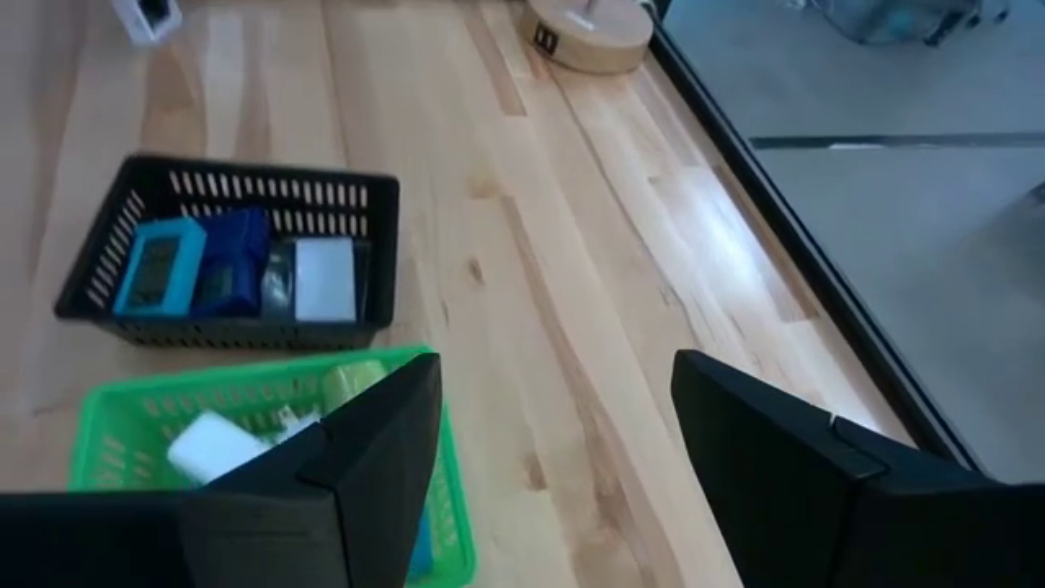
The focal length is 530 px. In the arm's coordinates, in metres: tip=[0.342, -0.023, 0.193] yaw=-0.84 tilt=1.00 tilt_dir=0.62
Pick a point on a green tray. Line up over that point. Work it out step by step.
Green tray: at (136, 414)
Spot straight below the gripper: (475, 562)
Error right in the picture ≈ -0.163 m
Error up in the picture ≈ 0.048 m
Picture right, in the arm's axes = (cos(yaw), sin(yaw)) = (cos(-0.84), sin(-0.84)) = (0.667, -0.745)
Picture up, in the arm's axes = (-sin(yaw), cos(yaw)) = (0.745, 0.667)
Move = error right · picture right + error up · picture up = -0.163 · (0.667, -0.745) + 0.048 · (0.745, 0.667) = (-0.073, 0.153) m
New position = tip + move = (0.342, -0.023) + (-0.073, 0.153) = (0.269, 0.130) m
Distance to move = √((-0.073)² + 0.153²) = 0.170 m
Lined up already (within 0.02 m)? 0.170 ≥ 0.02, so no
